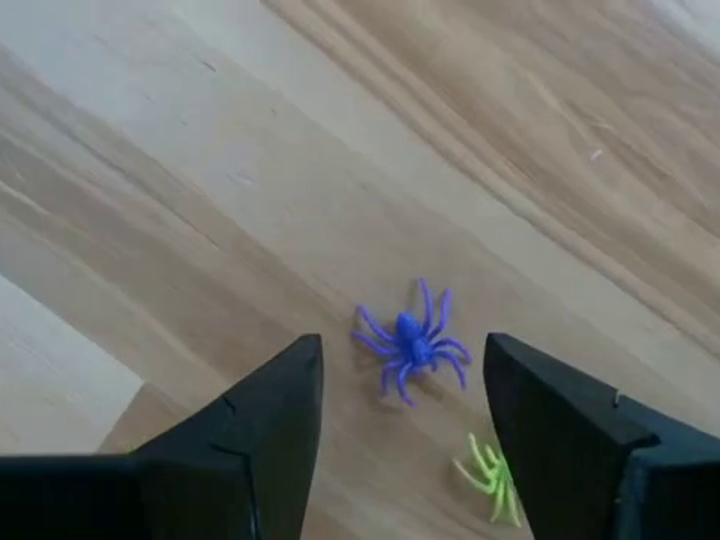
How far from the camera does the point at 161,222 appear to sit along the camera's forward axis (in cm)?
13.8

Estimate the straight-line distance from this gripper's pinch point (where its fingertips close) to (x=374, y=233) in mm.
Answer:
39

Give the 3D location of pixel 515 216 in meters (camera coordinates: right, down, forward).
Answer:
(0.043, -0.015, 0.133)

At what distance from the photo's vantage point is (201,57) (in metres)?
0.134

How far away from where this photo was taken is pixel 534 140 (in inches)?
5.17

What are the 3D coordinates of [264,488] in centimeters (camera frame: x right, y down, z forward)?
(-1.2, 2.9, 6.3)

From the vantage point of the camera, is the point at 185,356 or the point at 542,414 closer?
the point at 542,414

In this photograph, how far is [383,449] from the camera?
140 mm

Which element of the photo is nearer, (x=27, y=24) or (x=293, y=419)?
(x=293, y=419)

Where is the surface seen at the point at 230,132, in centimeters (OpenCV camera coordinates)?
(-3.6, -3.8, 13.5)

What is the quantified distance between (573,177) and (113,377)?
0.467 feet

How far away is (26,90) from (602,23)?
160 millimetres

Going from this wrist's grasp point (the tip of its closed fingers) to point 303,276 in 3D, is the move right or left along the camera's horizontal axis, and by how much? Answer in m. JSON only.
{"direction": "left", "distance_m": 0.027}

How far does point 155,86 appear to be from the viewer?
0.442 feet

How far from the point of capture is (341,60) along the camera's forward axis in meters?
0.132

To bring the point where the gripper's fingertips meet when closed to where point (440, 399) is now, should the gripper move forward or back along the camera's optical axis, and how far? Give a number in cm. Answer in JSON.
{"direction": "forward", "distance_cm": 2.9}

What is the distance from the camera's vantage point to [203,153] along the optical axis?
0.136m

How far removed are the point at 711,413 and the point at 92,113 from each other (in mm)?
194

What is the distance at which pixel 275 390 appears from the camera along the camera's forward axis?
7.6cm

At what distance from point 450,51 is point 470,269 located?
0.059 meters

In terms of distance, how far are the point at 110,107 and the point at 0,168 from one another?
37 millimetres

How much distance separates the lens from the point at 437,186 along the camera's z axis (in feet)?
0.438

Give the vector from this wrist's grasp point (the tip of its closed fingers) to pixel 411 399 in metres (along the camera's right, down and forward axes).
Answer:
(0.003, 0.018, 0.029)

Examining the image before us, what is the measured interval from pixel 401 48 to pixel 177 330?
100 mm

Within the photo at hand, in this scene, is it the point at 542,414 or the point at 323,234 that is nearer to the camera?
the point at 542,414
